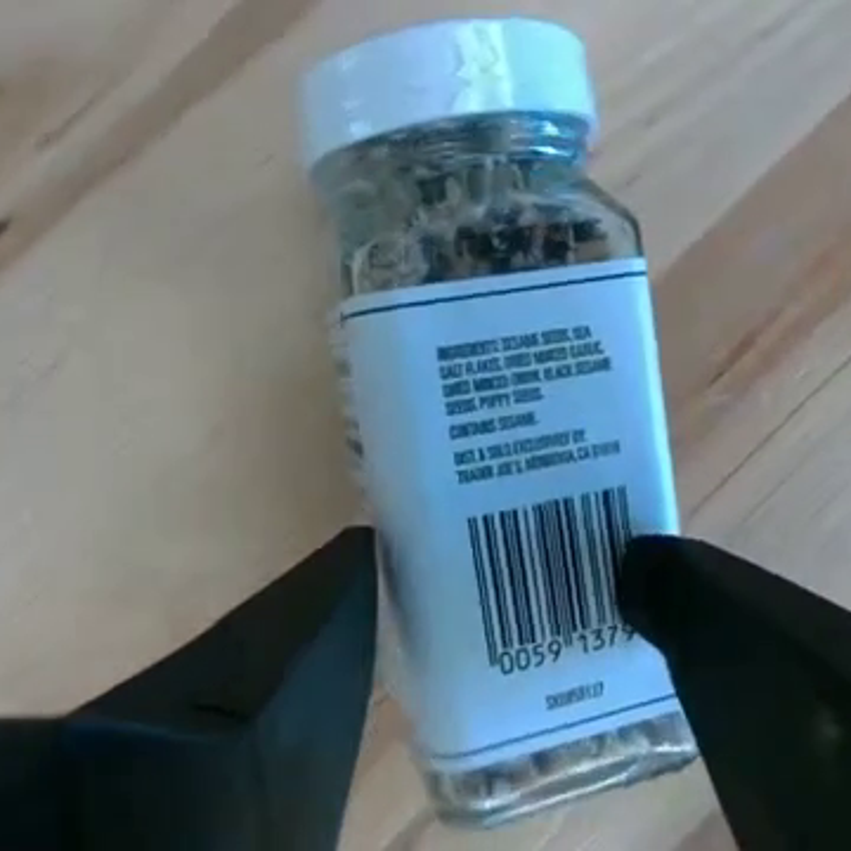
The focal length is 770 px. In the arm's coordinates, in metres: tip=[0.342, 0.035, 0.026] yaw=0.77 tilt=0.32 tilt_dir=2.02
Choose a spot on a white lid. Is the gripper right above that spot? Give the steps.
White lid: at (450, 91)
Going straight down, the gripper lands at: (522, 557)
Gap right in the image ≈ -0.011 m
Gap up in the image ≈ 0.063 m
Image right, in the arm's axes = (cos(yaw), sin(yaw)) = (cos(0.77), sin(0.77)) = (0.718, 0.696)
Image up, in the arm's axes = (-sin(yaw), cos(yaw)) = (-0.696, 0.718)
Move = gap right * image right + gap up * image up = -0.011 * (0.718, 0.696) + 0.063 * (-0.696, 0.718) = (-0.052, 0.038) m
Target = tip + move = (0.342, 0.035) + (-0.052, 0.038) = (0.290, 0.073) m
Distance to move = sqrt((-0.052)^2 + 0.038^2) = 0.064 m
Lined up (within 0.02 m)? 0.064 >= 0.02, so no
